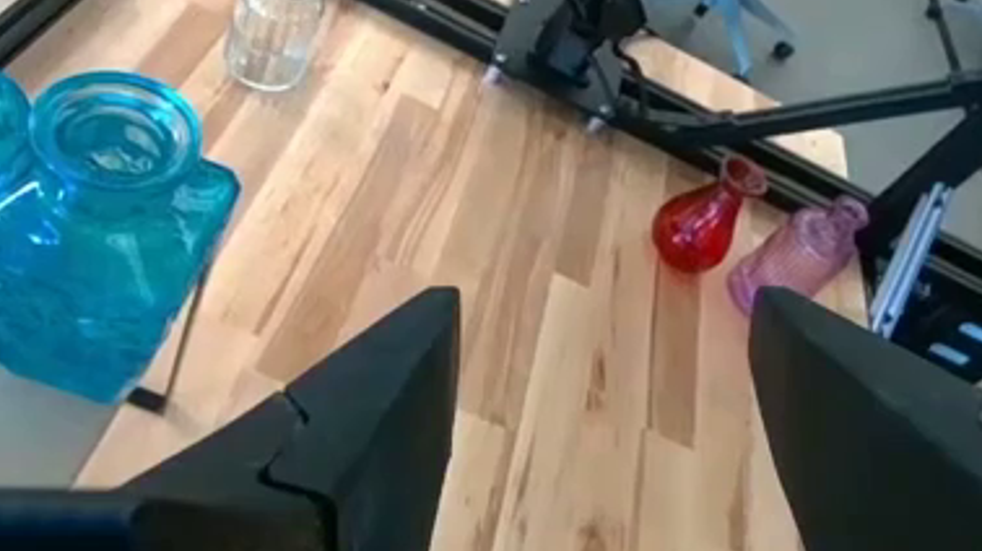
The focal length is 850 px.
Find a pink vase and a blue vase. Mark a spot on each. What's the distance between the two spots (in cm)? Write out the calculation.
Pink vase: pixel (804, 253), depth ≈ 68.0 cm
Blue vase: pixel (81, 253), depth ≈ 24.9 cm
Offset in the image plane ≈ 35.1 cm
Depth offset = 68.0 − 24.9 = 43.1 cm
Straight-line distance = √(offset in the image plane² + depth offset²) = √(35.1² + 43.1²) = 55.6 cm
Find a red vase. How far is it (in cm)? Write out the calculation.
Location: (694, 224)
Edges: (664, 261), (758, 168)
Apparent size = √((758 − 664)² + (261 − 168)²) = 132 px
Real size ≈ 11.1 cm
Depth = focal length × real size / apparent size = 850 × 11.1 / 132 = 71.5 cm
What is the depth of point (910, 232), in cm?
80.4
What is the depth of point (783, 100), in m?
2.741
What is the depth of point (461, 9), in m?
0.813
